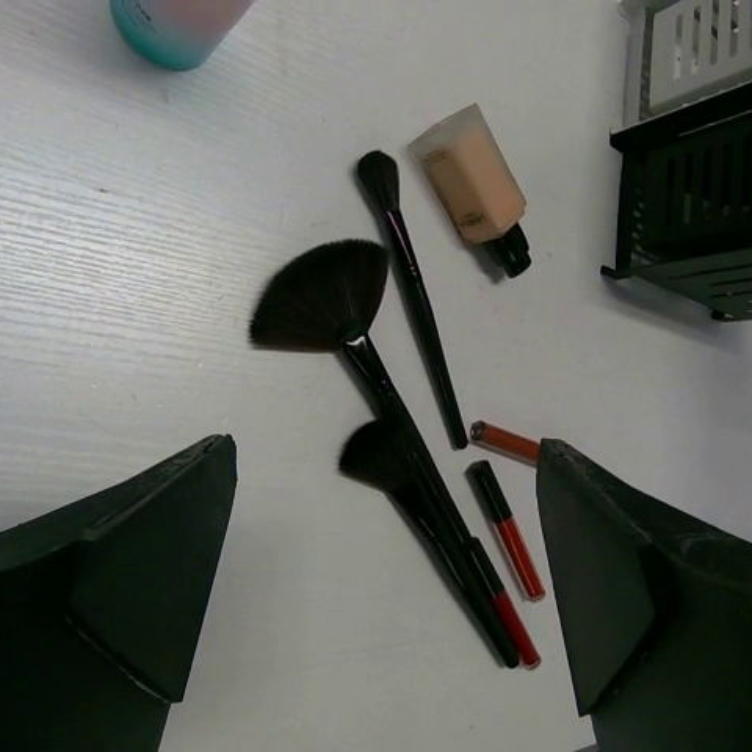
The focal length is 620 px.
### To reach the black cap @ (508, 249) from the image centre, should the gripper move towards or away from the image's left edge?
away from

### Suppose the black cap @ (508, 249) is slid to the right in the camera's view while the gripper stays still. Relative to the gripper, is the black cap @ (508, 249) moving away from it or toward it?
away from it

